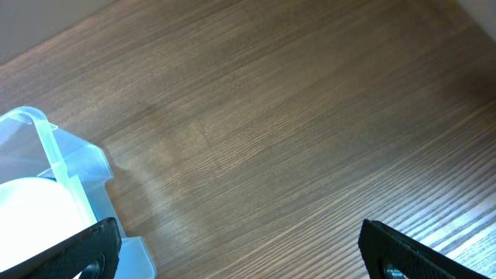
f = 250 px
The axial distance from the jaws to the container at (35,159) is 9.6 in.
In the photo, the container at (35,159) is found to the left of the gripper.
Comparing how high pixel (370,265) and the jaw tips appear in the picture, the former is lower.
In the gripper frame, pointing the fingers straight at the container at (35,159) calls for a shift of 12.2 in left and 4.2 in down.
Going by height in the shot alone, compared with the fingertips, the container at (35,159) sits higher.
